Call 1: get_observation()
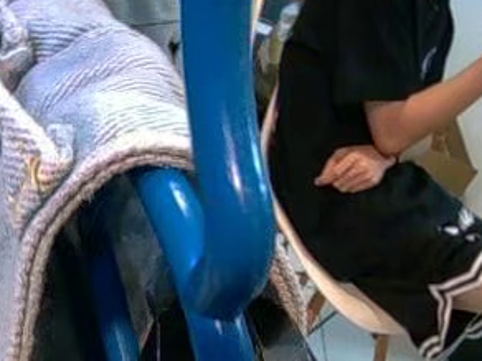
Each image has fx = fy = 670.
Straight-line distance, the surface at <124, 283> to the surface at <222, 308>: 4 cm.
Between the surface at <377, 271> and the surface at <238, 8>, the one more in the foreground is the surface at <238, 8>.
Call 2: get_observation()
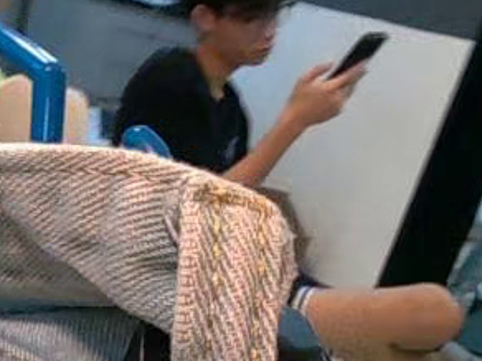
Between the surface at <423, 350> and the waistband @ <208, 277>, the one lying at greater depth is the surface at <423, 350>.
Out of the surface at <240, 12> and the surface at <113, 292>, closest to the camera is the surface at <113, 292>.
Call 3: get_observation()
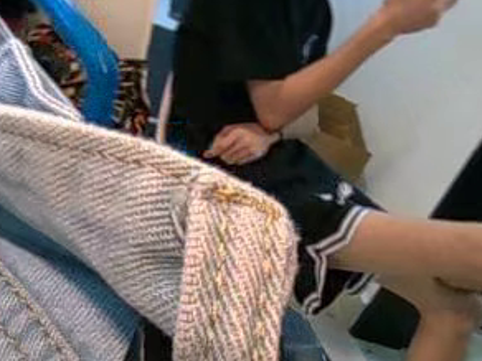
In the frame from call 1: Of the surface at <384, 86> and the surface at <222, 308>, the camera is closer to the surface at <222, 308>.
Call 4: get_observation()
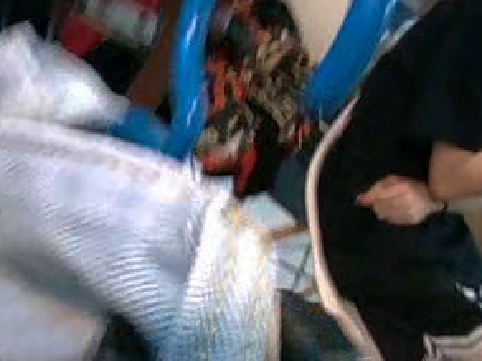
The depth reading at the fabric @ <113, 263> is 9 cm.
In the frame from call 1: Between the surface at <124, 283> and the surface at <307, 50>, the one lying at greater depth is the surface at <307, 50>.
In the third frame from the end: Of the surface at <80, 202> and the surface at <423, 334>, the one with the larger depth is the surface at <423, 334>.
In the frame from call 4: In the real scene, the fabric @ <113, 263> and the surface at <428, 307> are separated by 104 cm, point to point.
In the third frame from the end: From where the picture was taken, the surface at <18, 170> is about 8 cm away.
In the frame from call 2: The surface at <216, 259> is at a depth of 7 cm.
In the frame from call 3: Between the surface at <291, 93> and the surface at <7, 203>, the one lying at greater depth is the surface at <291, 93>.
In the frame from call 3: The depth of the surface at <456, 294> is 114 cm.
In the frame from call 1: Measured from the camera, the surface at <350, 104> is 106 cm away.
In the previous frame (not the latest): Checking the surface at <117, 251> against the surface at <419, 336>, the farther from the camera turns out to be the surface at <419, 336>.
